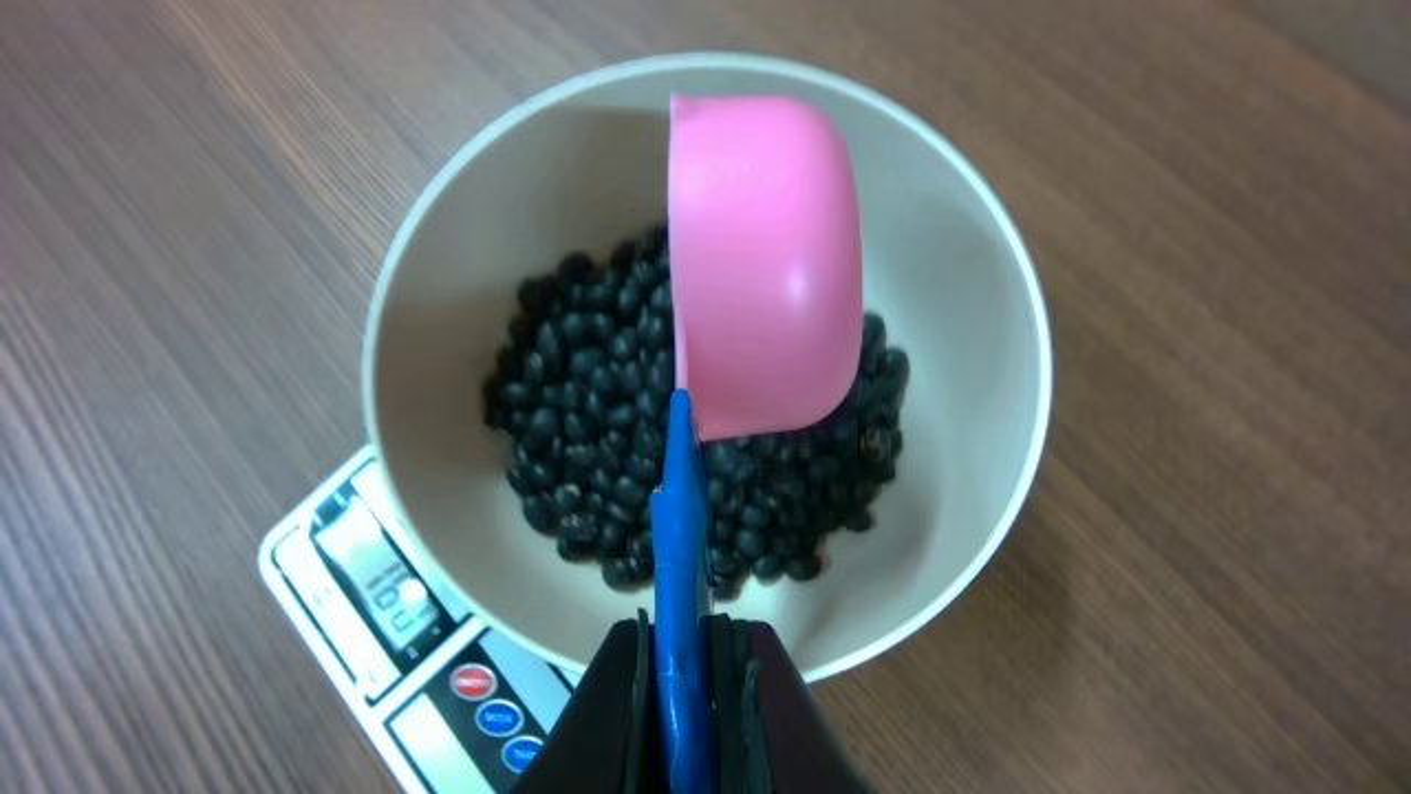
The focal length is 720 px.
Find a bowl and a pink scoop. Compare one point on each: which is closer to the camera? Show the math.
Bowl: at (552, 188), depth ~ 21.8 cm
Pink scoop: at (761, 190), depth ~ 12.7 cm
Comparison: 12.7 < 21.8
Closer to the camera: pink scoop
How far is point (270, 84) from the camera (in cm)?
33.5
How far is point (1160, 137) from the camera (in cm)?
30.9
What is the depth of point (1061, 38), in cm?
32.8
